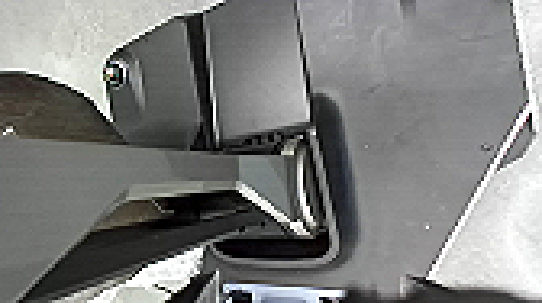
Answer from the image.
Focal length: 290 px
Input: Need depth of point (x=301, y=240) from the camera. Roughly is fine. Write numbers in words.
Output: Forty-one centimetres
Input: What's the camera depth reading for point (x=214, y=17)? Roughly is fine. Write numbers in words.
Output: Fifty-two centimetres
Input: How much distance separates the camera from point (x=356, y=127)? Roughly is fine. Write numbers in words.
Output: Thirty-seven centimetres
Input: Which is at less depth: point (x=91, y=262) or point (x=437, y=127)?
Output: Point (x=91, y=262)
